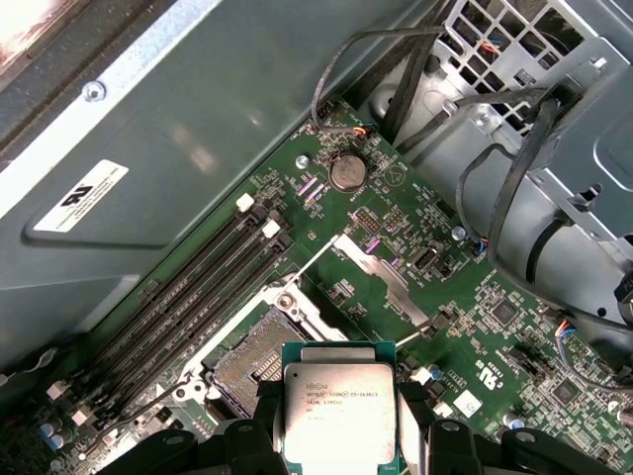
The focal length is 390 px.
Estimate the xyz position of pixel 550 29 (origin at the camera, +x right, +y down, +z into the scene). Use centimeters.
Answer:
(10.1, -9.2, 16.7)

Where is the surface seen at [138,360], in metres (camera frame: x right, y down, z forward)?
(-0.105, 0.070, 0.229)

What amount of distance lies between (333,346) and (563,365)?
15.9 cm

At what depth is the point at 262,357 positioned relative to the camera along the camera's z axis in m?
0.226

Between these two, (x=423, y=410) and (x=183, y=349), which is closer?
(x=423, y=410)

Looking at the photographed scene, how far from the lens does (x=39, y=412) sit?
0.229 m

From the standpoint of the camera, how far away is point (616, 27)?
0.499ft

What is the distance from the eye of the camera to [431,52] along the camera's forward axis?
0.240 metres

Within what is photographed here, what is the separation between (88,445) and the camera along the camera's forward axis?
0.748 ft

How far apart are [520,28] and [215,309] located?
21.2cm

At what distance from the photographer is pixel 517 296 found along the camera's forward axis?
0.228 metres

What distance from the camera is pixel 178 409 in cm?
22.8

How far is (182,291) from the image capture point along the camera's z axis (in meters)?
0.229

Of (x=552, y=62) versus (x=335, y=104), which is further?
(x=335, y=104)

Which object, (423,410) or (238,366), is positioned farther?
(238,366)

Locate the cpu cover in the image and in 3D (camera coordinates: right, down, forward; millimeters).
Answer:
(382, 275), at (38, 19, 229)

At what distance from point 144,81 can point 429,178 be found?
0.193 metres

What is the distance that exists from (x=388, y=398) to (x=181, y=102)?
124 millimetres
